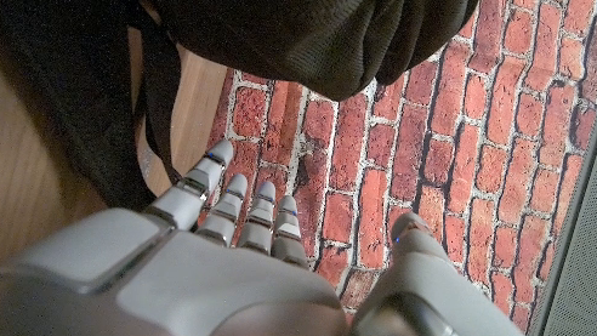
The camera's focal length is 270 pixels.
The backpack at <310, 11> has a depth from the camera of 8.7 centimeters.
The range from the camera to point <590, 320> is 105.6 centimeters.
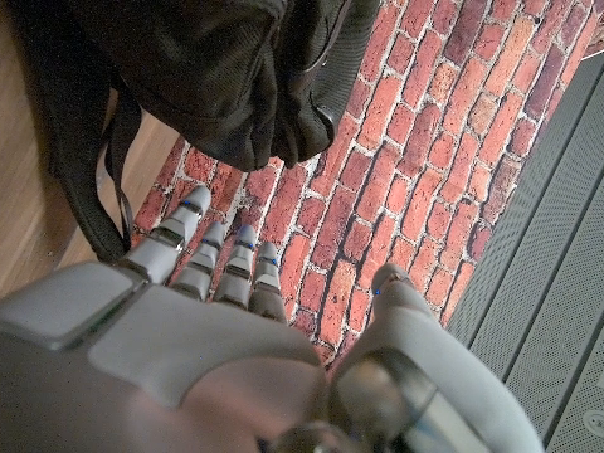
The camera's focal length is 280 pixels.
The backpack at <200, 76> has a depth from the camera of 12.7 centimeters.
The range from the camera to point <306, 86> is 18.6 centimeters.
